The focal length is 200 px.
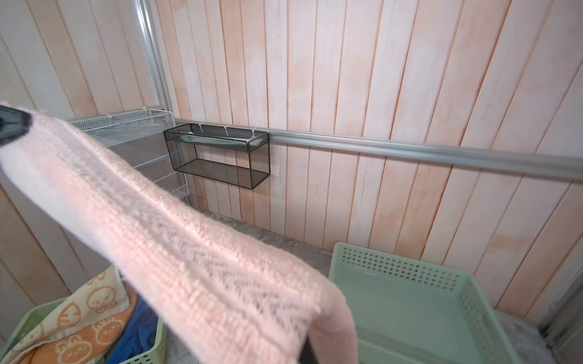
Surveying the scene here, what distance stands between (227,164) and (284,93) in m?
0.338

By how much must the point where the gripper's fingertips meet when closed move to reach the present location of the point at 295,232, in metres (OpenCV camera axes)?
(0.065, 0.136, 0.655)

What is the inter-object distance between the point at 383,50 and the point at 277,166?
0.407 m

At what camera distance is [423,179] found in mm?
512

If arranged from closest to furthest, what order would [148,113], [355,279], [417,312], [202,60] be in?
[417,312] < [355,279] < [202,60] < [148,113]

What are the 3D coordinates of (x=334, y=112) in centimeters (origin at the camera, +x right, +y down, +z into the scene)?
(15.2, -16.8, 54.9)

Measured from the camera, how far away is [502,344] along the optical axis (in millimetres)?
401

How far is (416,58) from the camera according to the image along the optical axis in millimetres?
436

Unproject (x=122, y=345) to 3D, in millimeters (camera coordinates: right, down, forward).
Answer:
(-332, 337, 436)

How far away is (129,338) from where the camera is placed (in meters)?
0.448

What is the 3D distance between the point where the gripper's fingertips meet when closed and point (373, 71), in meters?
0.530

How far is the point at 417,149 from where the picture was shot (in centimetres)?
45.7

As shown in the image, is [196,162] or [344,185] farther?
[196,162]

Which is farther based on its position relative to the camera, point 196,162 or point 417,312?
point 196,162

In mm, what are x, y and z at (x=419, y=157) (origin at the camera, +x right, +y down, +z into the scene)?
(319, -45, 460)

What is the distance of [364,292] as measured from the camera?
1.881 feet

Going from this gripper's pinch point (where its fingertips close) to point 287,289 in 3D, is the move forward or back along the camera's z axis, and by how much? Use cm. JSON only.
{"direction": "back", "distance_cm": 2.7}

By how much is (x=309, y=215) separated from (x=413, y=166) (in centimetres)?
33.6

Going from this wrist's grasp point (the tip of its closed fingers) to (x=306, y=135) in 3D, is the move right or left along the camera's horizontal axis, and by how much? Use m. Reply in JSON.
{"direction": "right", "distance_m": 0.080}

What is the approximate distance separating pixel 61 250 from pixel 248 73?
0.732 meters

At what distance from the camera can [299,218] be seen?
0.722 meters

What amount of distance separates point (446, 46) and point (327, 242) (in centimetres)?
56.7

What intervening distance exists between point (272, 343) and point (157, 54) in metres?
0.911

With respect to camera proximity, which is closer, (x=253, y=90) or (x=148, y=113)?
(x=253, y=90)

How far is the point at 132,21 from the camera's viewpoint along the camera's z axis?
66.0 centimetres

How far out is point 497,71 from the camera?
15.33 inches

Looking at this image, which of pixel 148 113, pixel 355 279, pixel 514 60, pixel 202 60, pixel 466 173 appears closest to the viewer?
pixel 514 60
